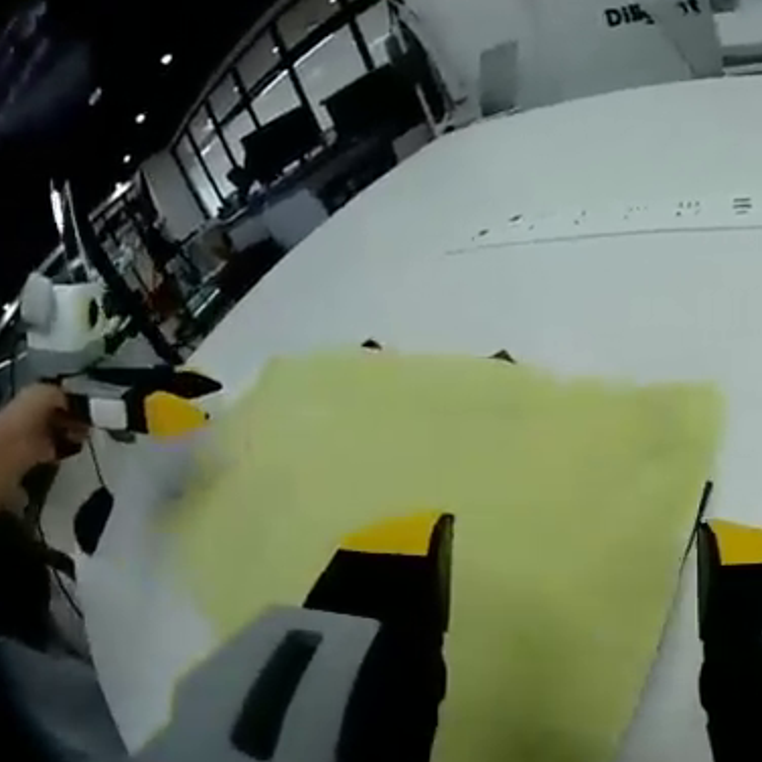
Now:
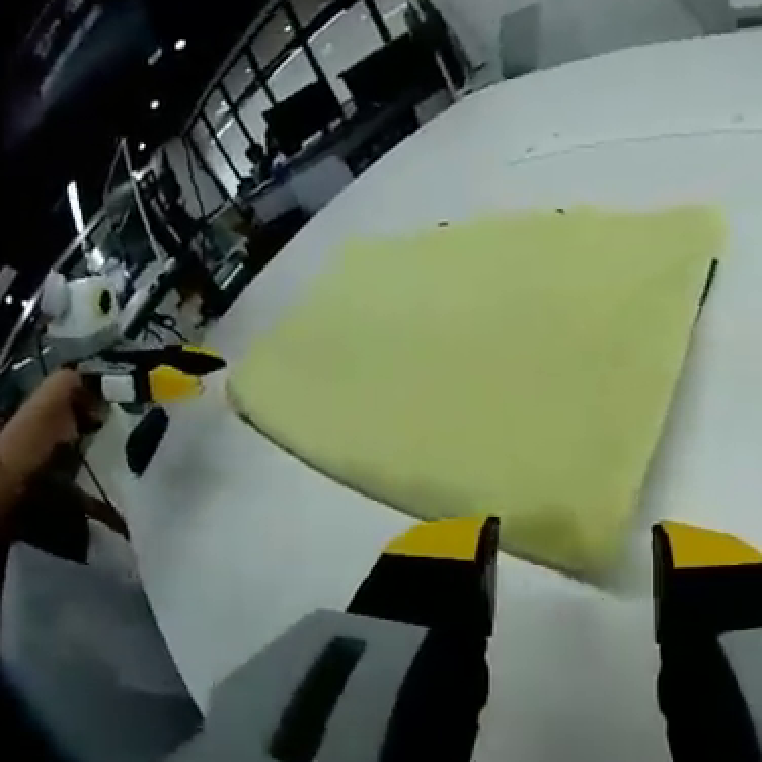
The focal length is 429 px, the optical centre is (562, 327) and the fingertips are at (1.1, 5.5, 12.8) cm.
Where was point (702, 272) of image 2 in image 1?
[696, 494]
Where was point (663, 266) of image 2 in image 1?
[652, 485]
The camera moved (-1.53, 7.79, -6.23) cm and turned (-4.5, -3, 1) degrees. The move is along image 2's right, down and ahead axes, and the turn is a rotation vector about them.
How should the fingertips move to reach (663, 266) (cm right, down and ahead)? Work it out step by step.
Same point in image 1: (652, 485)
Lens distortion: small
Without the rotation = (652, 485) rotated by (4.5, 3, -1) degrees = (676, 448)
Shift in y = 448 − 266 = 182 px
Pixels from centre = 448 − 327 = 121 px
Depth = (focal length × move down − pixels from centre × move ahead) ÷ shift = (429 × 7.79 − 121 × (-6.23)) ÷ 182 = (3341.91 − (-753.83)) ÷ 182 = 4095.74 ÷ 182 = 22.5 cm
Right of the camera ≈ 5.5 cm
Down from the camera ≈ -3.3 cm
From the fingertips = (right, down, depth) − fingertips = (5.5, -3.3, 22.5) − (1.1, 5.5, 12.8) = (4.4, -8.8, 9.7) cm
If I closed now, would that point be between the fingertips? no
